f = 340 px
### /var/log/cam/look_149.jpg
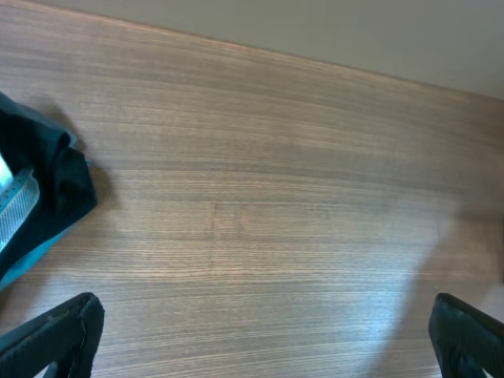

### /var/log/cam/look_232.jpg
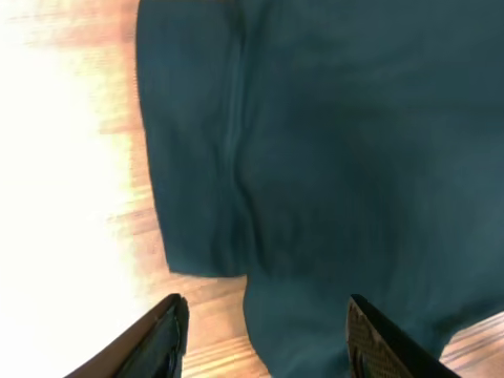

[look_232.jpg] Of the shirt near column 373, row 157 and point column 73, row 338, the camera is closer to point column 73, row 338.
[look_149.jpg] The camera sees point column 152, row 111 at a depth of 47.7 cm.
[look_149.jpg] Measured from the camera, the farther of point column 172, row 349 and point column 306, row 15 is point column 306, row 15.
